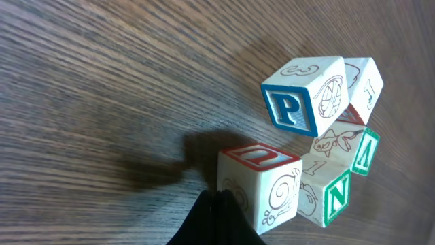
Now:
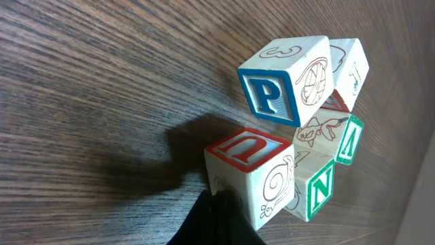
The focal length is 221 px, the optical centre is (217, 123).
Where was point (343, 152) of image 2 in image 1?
[359, 163]
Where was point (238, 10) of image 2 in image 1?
[262, 34]
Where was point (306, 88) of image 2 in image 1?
[323, 103]
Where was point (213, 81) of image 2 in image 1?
[239, 95]
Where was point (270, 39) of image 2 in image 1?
[290, 58]
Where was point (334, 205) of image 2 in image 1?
[351, 218]
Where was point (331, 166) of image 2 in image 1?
[347, 175]
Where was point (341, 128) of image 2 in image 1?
[357, 140]
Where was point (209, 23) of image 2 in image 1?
[237, 46]
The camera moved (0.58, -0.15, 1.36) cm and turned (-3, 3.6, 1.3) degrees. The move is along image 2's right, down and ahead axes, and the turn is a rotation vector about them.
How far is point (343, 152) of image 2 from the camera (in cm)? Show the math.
In image 1: (359, 163)
Lens distortion: small
Without the rotation = (359, 163) rotated by (3, -3.6, -1.3) degrees = (340, 147)
Parallax in y = 147 - 152 = -5 px, too small to triangulate
Depth ≈ 13.3 cm
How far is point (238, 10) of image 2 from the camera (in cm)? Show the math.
In image 1: (262, 34)
Lens distortion: small
Without the rotation = (262, 34) rotated by (3, -3.6, -1.3) degrees = (246, 20)
Parallax in y = 20 - 10 = 10 px
Pixels from centre = 20 - 123 = -103 px
Depth = (focal length × move down - pixels from centre × move ahead) / parallax = (221 × (-0.15) - (-103) × 1.36) / 10 = (-33.15 - (-140.08)) / 10 = 106.93 / 10 = 10.7 cm
